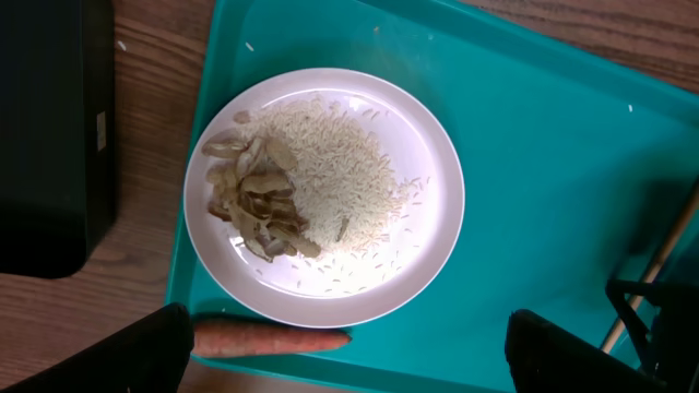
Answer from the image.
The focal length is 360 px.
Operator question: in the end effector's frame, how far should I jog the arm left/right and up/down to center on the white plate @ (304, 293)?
left by 3.6 cm, down by 11.7 cm
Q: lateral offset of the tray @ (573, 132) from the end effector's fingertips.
right by 16.0 cm
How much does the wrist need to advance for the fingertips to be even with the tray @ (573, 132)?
17.6 cm
